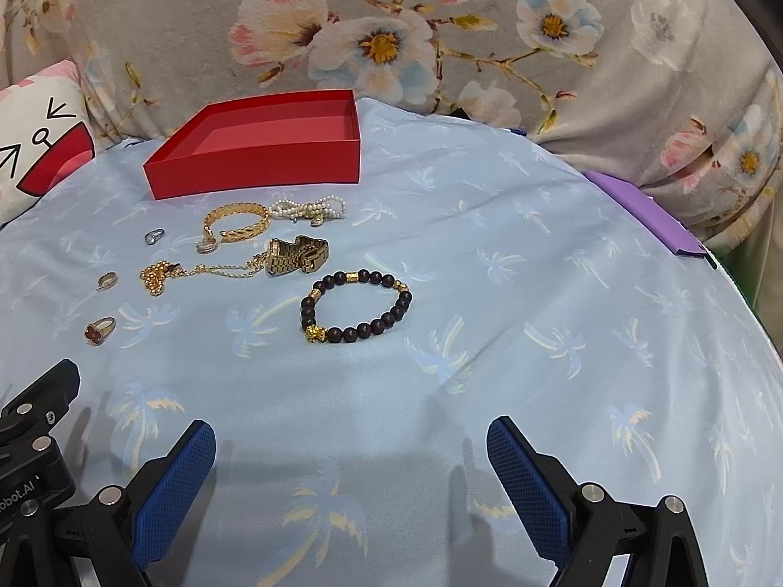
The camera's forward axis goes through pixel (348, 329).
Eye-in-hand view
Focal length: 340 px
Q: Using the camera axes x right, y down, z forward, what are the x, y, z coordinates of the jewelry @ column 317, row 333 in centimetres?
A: (-1.8, 0.2, 17.7)
